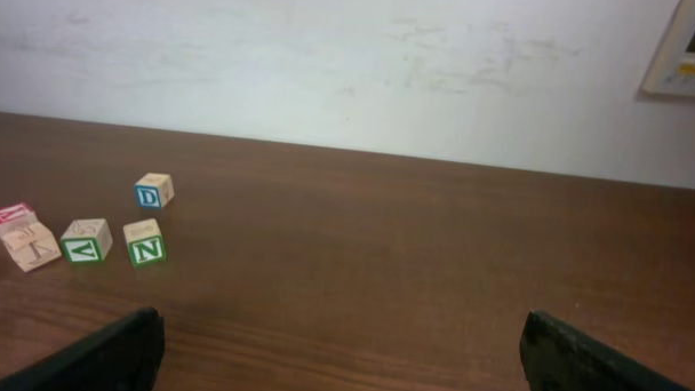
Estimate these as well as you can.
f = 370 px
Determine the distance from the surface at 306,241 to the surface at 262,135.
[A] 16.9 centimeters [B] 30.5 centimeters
B
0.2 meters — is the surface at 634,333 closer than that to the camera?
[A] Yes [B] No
B
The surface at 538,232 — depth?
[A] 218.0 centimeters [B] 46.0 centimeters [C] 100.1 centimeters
B
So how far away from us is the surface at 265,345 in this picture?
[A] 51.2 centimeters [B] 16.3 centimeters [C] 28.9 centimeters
C
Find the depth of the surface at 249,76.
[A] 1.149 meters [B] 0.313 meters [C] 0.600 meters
C
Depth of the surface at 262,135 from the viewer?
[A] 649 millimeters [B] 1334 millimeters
A
